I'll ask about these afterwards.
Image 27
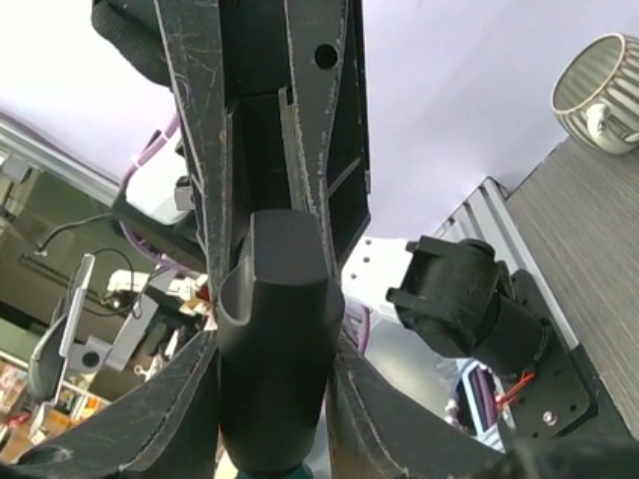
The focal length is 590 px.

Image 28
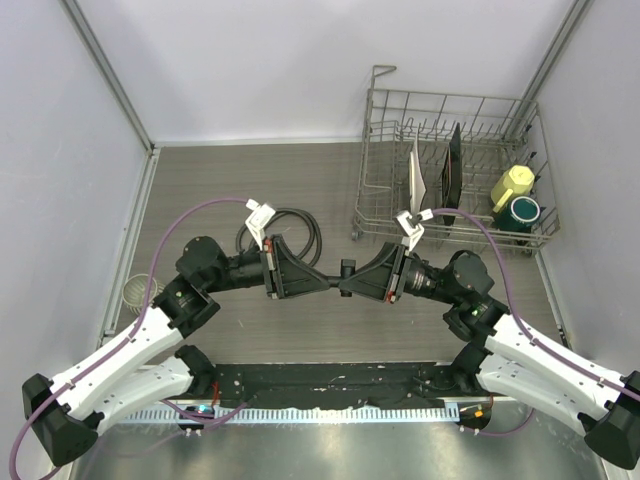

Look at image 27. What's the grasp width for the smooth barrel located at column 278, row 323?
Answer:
0.9 inches
